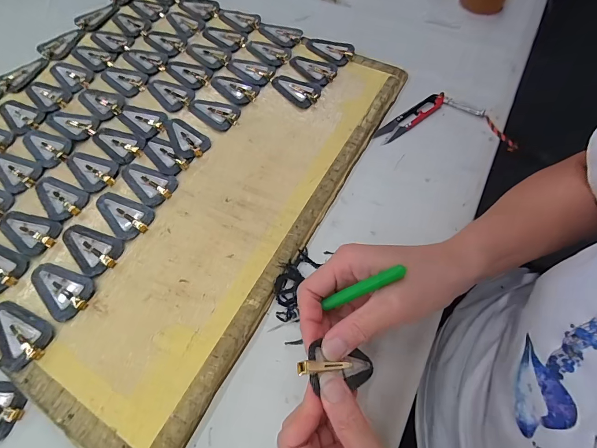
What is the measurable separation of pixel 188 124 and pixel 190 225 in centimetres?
14.3

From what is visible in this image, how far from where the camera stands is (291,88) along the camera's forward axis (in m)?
0.425

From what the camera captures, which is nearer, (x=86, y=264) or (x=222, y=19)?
(x=86, y=264)

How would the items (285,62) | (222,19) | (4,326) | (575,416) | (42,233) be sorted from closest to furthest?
(575,416)
(4,326)
(42,233)
(285,62)
(222,19)

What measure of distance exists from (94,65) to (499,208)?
522 millimetres

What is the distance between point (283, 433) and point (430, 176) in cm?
29.3

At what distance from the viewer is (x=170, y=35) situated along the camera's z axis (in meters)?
0.479

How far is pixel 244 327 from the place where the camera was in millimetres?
291

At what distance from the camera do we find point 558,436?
0.207 metres

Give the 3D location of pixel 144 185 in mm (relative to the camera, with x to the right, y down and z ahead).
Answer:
(-166, -42, 359)

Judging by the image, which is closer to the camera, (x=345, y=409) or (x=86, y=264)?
(x=345, y=409)

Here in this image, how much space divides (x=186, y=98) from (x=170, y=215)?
0.543 feet

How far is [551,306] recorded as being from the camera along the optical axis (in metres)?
0.241

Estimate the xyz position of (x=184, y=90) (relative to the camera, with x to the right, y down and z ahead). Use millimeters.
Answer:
(-147, -172, 427)

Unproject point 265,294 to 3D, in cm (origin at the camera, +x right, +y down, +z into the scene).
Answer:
(-3.0, 6.4, 30.4)

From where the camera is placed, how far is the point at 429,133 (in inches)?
15.97

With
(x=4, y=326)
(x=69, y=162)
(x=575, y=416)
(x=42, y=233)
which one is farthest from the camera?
(x=69, y=162)

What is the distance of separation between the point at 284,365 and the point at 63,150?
13.46 inches

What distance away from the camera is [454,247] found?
0.835ft

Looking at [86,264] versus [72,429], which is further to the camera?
[86,264]

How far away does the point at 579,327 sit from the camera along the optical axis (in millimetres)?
216

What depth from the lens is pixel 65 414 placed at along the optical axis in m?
0.263

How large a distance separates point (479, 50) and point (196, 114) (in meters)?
0.415
